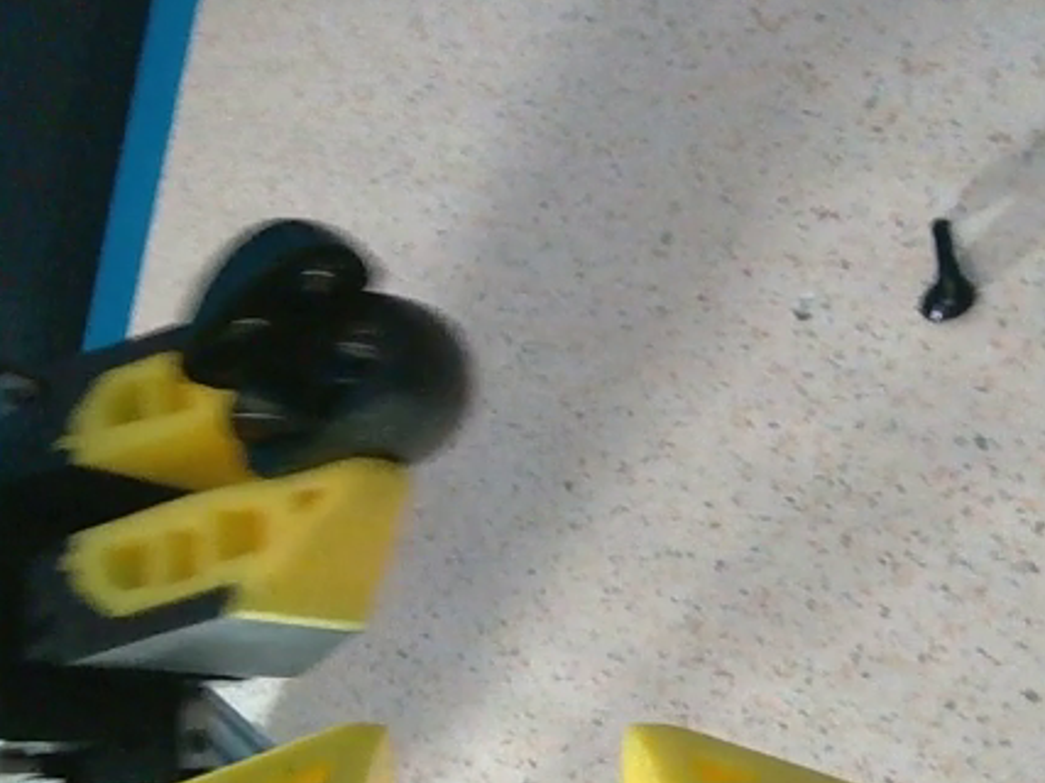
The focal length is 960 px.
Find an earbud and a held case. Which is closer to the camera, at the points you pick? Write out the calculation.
Earbud: at (948, 282), depth: about 28.9 cm
Held case: at (329, 365), depth: about 16.8 cm
Depths: 16.8 < 28.9
Closer to the camera: held case
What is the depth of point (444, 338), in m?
0.17
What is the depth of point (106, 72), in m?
0.67
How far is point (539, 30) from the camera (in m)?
0.42
